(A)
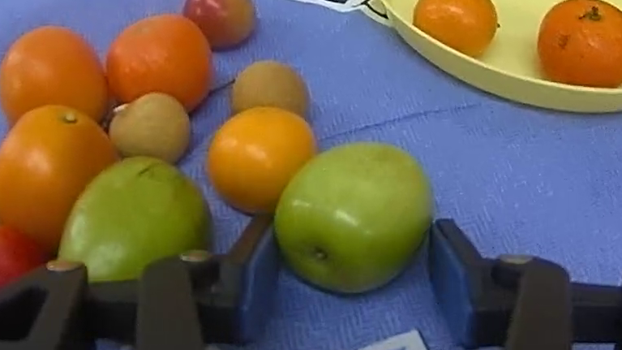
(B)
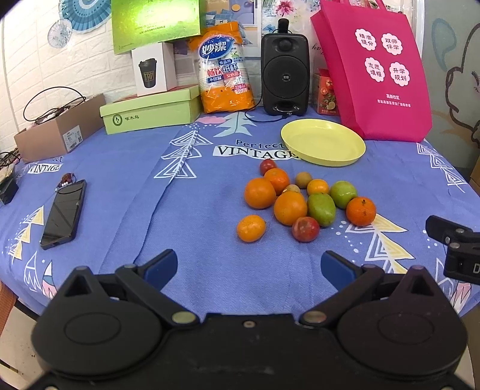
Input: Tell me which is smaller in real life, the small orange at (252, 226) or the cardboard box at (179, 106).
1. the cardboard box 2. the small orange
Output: 2
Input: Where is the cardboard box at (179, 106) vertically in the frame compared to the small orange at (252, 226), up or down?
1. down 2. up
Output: 2
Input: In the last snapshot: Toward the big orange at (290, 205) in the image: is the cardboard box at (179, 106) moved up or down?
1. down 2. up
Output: 1
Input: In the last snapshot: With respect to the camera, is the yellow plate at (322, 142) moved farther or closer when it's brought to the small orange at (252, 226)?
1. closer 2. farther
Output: 1
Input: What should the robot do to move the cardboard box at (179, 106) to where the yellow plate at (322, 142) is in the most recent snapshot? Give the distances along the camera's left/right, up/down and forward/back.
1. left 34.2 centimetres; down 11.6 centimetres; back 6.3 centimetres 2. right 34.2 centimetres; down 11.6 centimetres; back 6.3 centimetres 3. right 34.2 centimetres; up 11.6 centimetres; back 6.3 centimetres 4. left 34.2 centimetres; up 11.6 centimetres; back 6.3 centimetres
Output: 2
